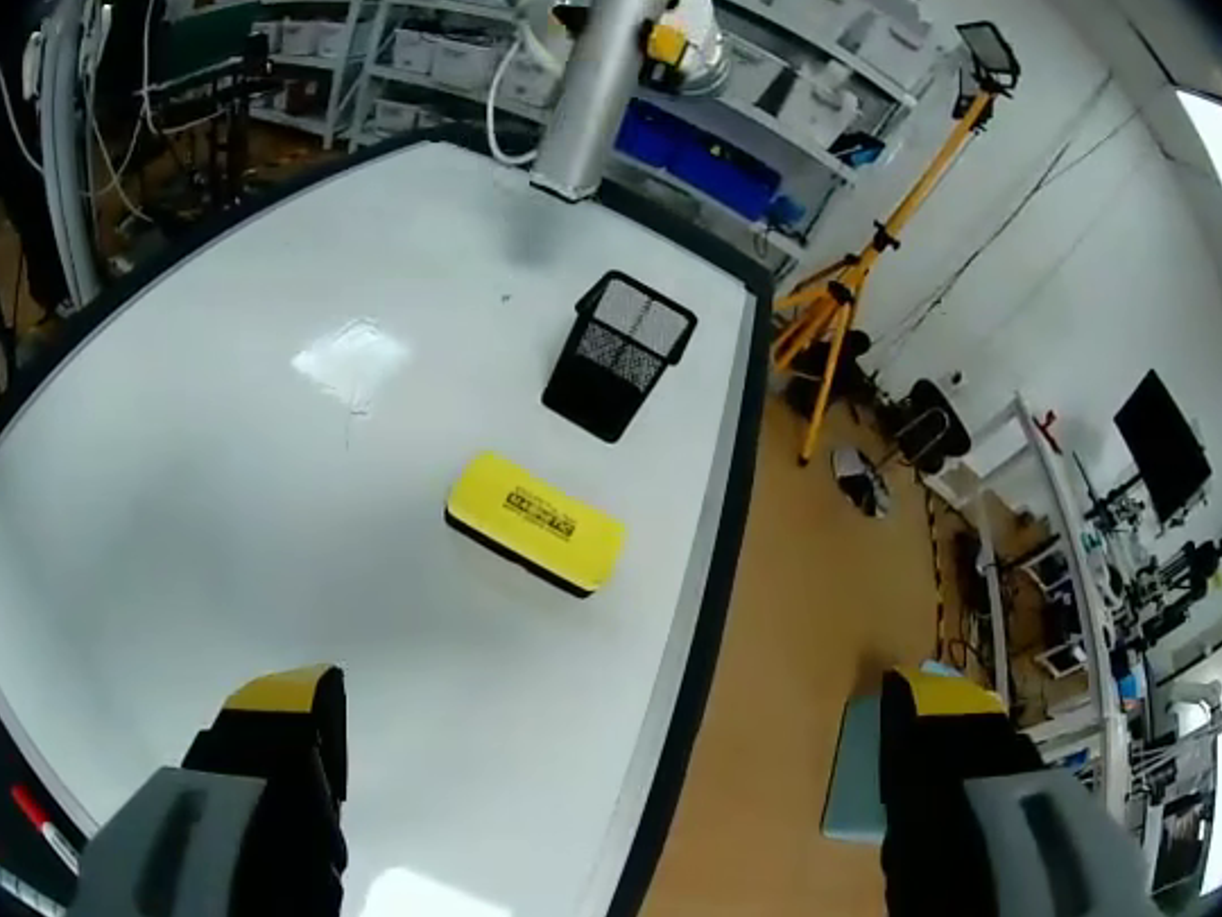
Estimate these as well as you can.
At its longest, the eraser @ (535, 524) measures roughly eleven centimetres.
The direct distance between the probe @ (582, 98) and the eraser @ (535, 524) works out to twenty-nine centimetres.
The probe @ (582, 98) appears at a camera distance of twenty-six centimetres.
